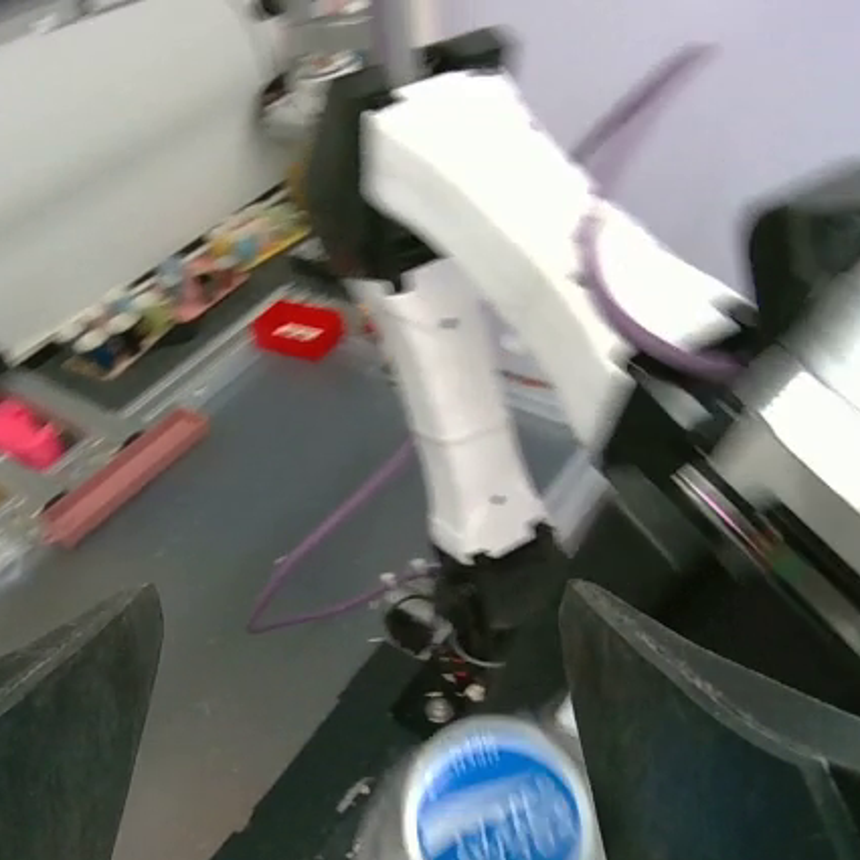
Q1. I want to know the distance between the gripper fingertips and the bottle cap located at x=500, y=844. I need it in cm.
A1. 5.2 centimeters

